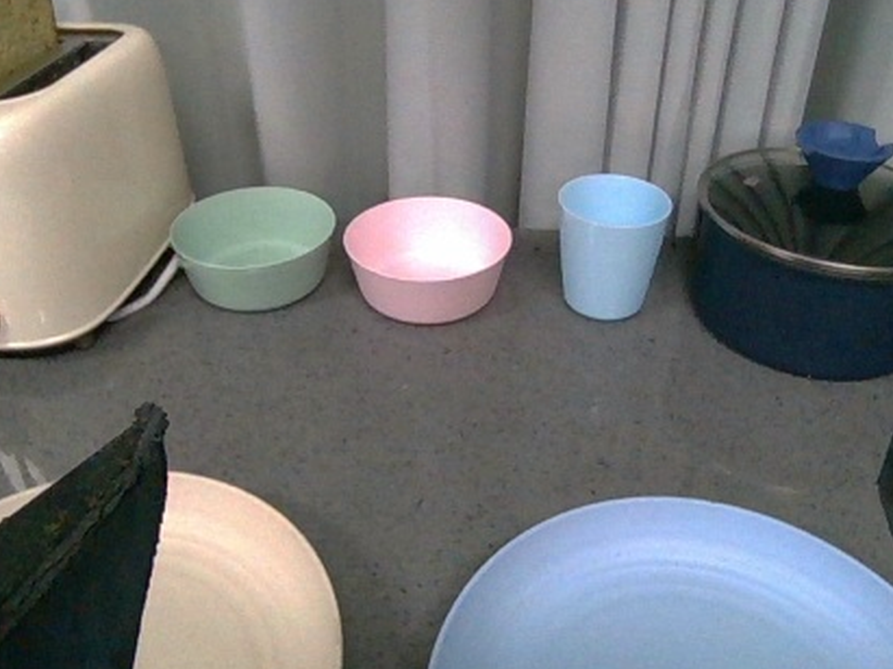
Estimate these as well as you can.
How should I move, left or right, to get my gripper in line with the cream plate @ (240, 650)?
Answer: left
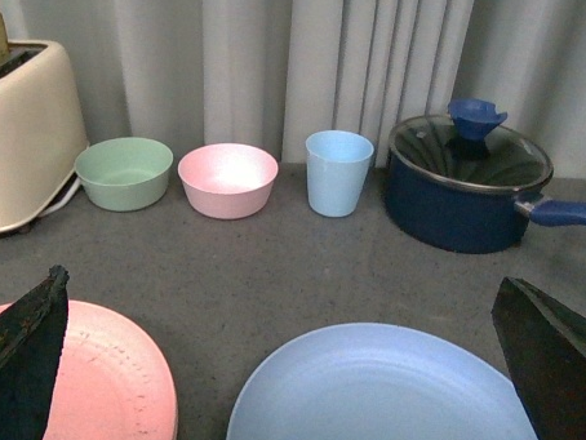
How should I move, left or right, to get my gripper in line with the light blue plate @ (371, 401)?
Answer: right
